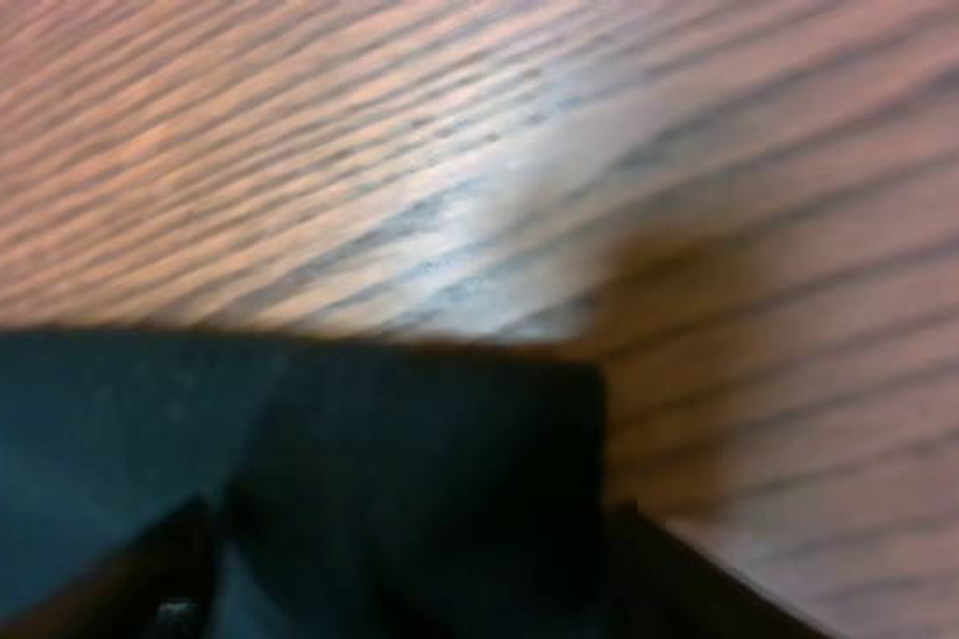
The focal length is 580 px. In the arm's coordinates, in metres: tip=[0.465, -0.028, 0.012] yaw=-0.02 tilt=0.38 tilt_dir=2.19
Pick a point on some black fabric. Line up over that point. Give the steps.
Black fabric: pixel (400, 462)
Spot straight below the gripper: (420, 496)
Gap right in the picture ≈ -0.004 m
Gap up in the picture ≈ 0.006 m
Picture right, in the arm's axes = (cos(yaw), sin(yaw)) = (cos(-0.02), sin(-0.02)) = (1.000, -0.020)
Picture up, in the arm's axes = (-sin(yaw), cos(yaw)) = (0.020, 1.000)
Move = gap right × picture right + gap up × picture up = -0.004 × (1.000, -0.020) + 0.006 × (0.020, 1.000) = (-0.004, 0.006) m
Goal = tip + move = (0.465, -0.028) + (-0.004, 0.006) = (0.461, -0.022) m
Length of the move = √((-0.004)² + 0.006²) = 0.007 m
Lined up to begin with (within 0.02 m)? 0.007 < 0.02, so yes
